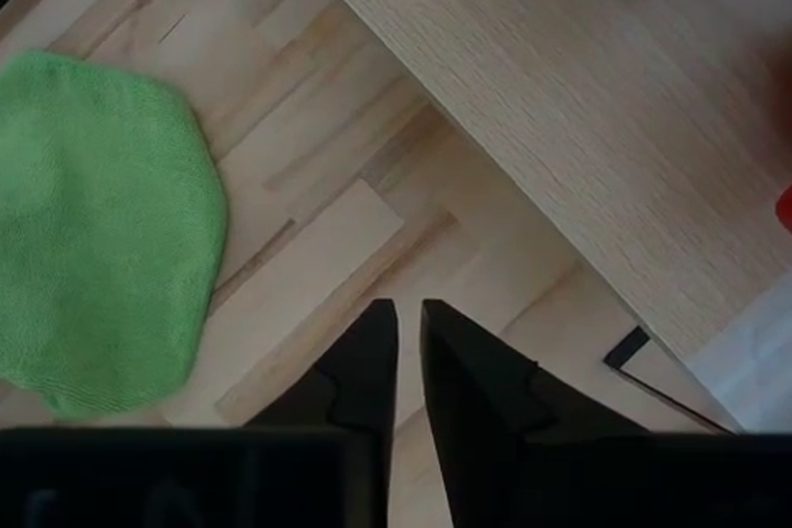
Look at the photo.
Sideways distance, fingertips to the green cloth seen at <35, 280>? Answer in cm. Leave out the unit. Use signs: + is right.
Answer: -20
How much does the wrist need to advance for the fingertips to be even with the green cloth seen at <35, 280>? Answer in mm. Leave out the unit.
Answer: 188
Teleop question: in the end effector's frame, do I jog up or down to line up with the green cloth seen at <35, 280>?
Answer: down
